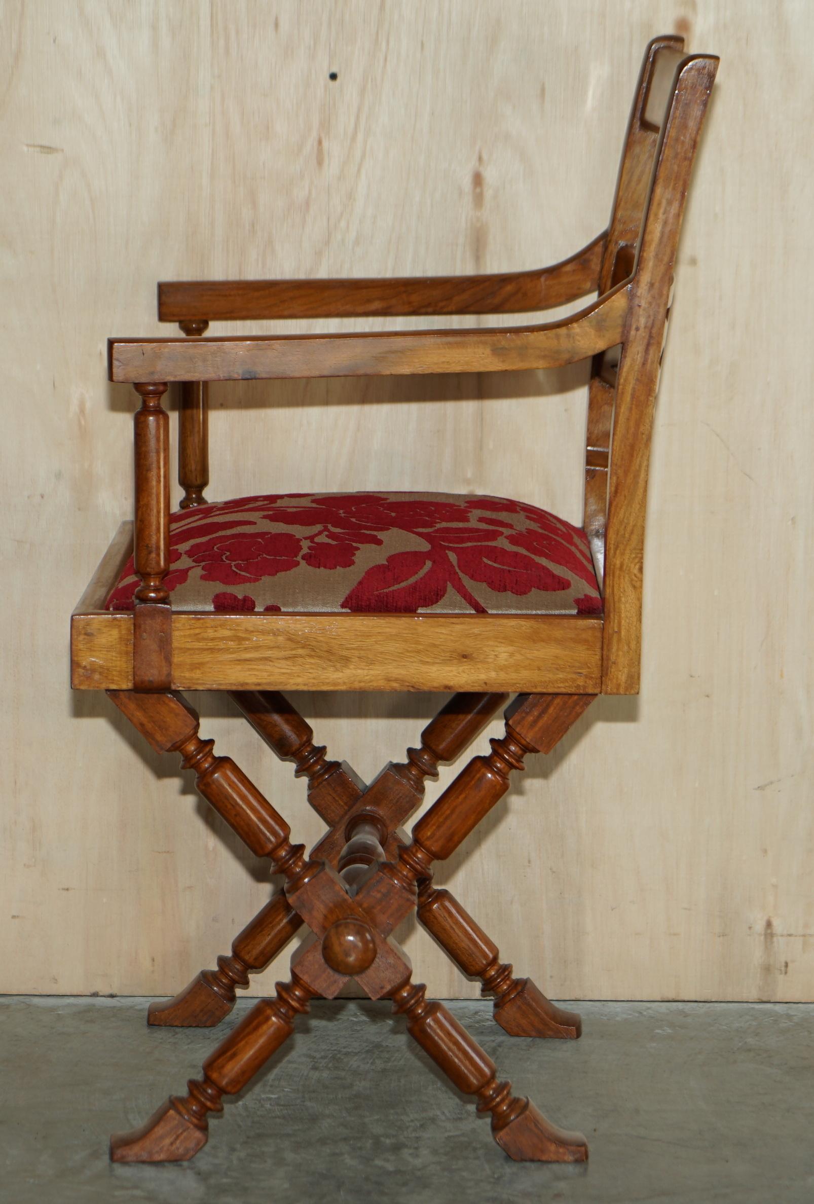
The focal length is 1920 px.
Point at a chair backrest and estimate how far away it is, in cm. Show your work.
Pixel: (646, 330)
Endpoints: (603, 691), (671, 36)
Apparent size = sqrt((671 - 603)^2 + (691 - 36)^2) = 659 px
Actual size ≈ 56.0 cm
Distance from the camera = focal length * actual size / apparent size = 1920 * 56.0 / 659 = 163.2 cm
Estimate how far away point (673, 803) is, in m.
2.164
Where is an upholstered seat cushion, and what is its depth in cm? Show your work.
Pixel: (375, 557)
Endpoints: (129, 561), (591, 561)
Apparent size = 591 - 129 = 462 px
Actual size ≈ 40.4 cm
Distance from the camera = focal length * actual size / apparent size = 1920 * 40.4 / 462 = 167.9 cm
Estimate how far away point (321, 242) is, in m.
2.074
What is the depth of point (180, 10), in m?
2.033
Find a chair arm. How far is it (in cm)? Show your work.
Pixel: (371, 349)
Endpoints: (111, 367), (624, 331)
Apparent size = sqrt((624 - 111)^2 + (367 - 331)^2) = 514 px
Actual size ≈ 43.0 cm
Distance from the camera = focal length * actual size / apparent size = 1920 * 43.0 / 514 = 160.6 cm
